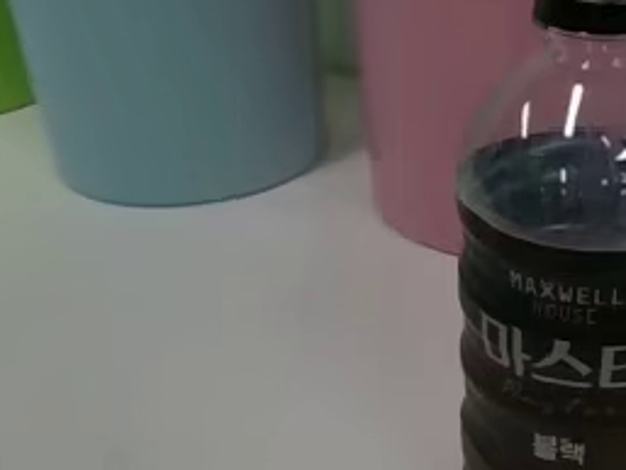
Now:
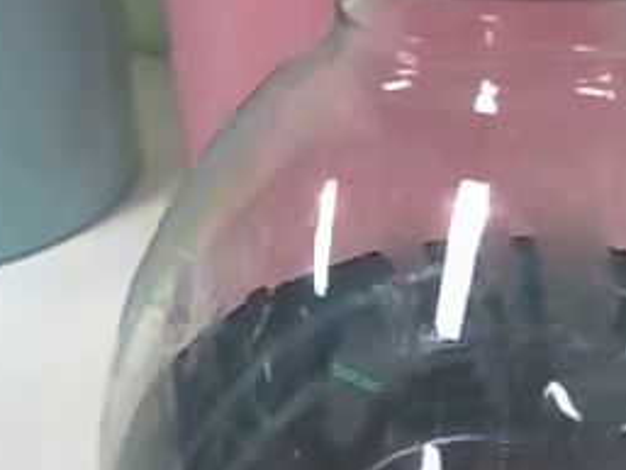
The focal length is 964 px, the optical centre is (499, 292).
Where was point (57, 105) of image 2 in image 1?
[282, 95]
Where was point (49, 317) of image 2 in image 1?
[278, 227]
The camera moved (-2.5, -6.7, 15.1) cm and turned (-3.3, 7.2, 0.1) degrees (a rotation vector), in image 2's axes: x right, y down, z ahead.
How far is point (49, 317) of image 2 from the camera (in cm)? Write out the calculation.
Same point in image 1: (278, 227)
Lens distortion: small
With the camera's turn undone = (278, 227) rotated by (3.3, -7.2, -0.1) degrees = (144, 168)
Shift in y = 168 − 317 = -149 px
Pixels from centre = 168 − 292 = -124 px
Depth = (focal length × move down − pixels from centre × move ahead) ÷ shift = (964 × (-6.7) − (-124) × 15.1) ÷ (-149) = (-6458.8 − (-1872.4)) ÷ (-149) = -4586.4 ÷ (-149) = 30.8 cm
